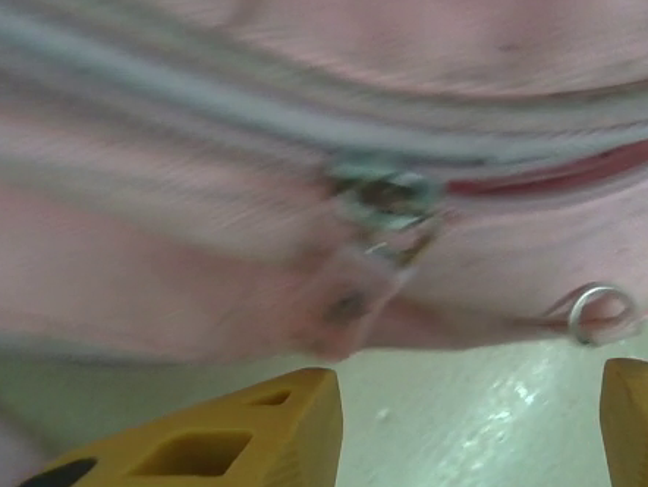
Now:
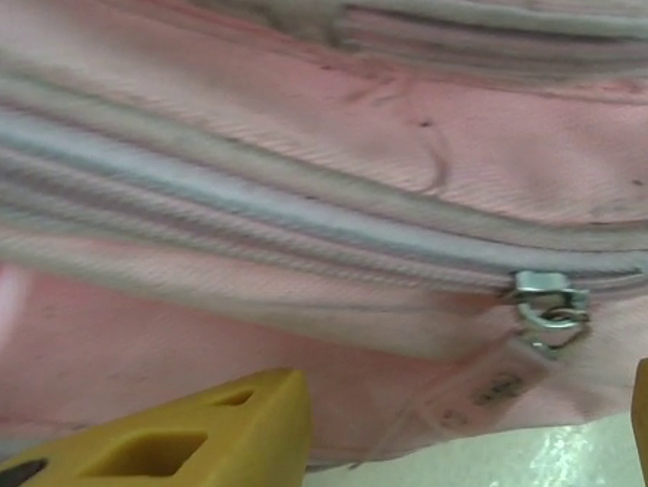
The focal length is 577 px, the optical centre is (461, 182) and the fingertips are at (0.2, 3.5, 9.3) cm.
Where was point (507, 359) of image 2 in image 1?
[349, 268]
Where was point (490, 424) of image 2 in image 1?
[344, 345]
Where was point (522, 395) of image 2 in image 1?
[372, 311]
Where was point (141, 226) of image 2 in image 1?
out of view
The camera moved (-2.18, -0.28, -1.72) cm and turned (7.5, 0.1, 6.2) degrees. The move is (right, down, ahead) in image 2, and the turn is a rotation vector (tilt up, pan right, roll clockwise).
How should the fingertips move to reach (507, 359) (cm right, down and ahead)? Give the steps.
Match in image 1: (349, 268)
Lens distortion: small
Without the rotation = (349, 268) rotated by (-7.5, -0.1, -6.2) degrees = (359, 359)
Parallax in x = 359 - 507 = -148 px
Pixels from centre = 359 - 461 = -102 px
Depth = (focal length * move right - pixels from centre * move ahead) / parallax = (577 * (-2.18) - (-102) * (-1.72)) / (-148) = (-1257.86 - 175.44) / (-148) = -1433.3 / (-148) = 9.7 cm
Right of the camera = (x - centre x) * depth / focal length = (507 - 461) * 9.7 / 577 = 0.8 cm
Down from the camera = (y - centre y) * depth / focal length = (359 - 182) * 9.7 / 577 = 3.0 cm
Offset = (right, down, depth) - fingertips = (0.8, 3.0, 9.7) - (0.2, 3.5, 9.3) = (0.6, -0.5, 0.4) cm
Would closing now pinch that exact spot? maybe
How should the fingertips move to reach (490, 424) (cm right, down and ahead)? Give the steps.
Match in image 1: (344, 345)
Lens distortion: small
Without the rotation = (344, 345) rotated by (-7.5, -0.1, -6.2) degrees = (361, 443)
Parallax in x = 361 - 490 = -129 px
Pixels from centre = 361 - 461 = -100 px
Depth = (focal length * move right - pixels from centre * move ahead) / parallax = (577 * (-2.18) - (-100) * (-1.72)) / (-129) = (-1257.86 - 172) / (-129) = -1429.86 / (-129) = 11.1 cm
Right of the camera = (x - centre x) * depth / focal length = (490 - 461) * 11.1 / 577 = 0.6 cm
Down from the camera = (y - centre y) * depth / focal length = (424 - 182) * 11.1 / 577 = 4.7 cm
Offset = (right, down, depth) - fingertips = (0.6, 4.7, 11.1) - (0.2, 3.5, 9.3) = (0.4, 1.2, 1.8) cm
Would closing now pinch that exact spot? no
